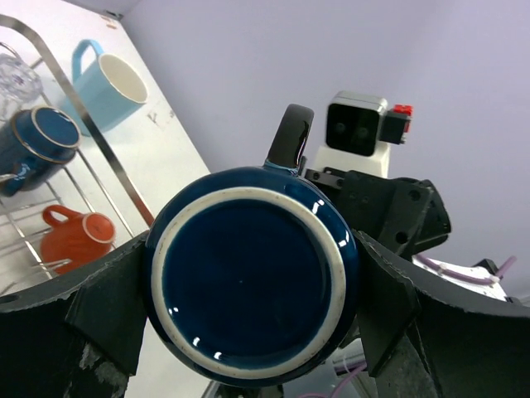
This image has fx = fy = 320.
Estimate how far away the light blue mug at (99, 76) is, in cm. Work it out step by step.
True size ≈ 12.2 cm
Endpoints: (77, 47), (129, 116)
Size in pixels = √((129 − 77)² + (116 − 47)²) = 86 px
Distance from the camera = focal length × true size / size in pixels = 320 × 12.2 / 86 = 45.4 cm
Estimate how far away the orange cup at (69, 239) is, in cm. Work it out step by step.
True size ≈ 7.0 cm
Endpoints: (43, 238), (111, 243)
Size in pixels = √((111 − 43)² + (243 − 238)²) = 68 px
Distance from the camera = focal length × true size / size in pixels = 320 × 7.0 / 68 = 32.9 cm
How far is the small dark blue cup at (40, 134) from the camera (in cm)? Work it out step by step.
True size ≈ 8.1 cm
Endpoints: (40, 106), (40, 184)
Size in pixels = 184 − 106 = 78 px
Distance from the camera = focal length × true size / size in pixels = 320 × 8.1 / 78 = 33.2 cm
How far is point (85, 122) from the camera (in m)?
0.368
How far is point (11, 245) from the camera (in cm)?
33.4
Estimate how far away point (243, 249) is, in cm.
11.5
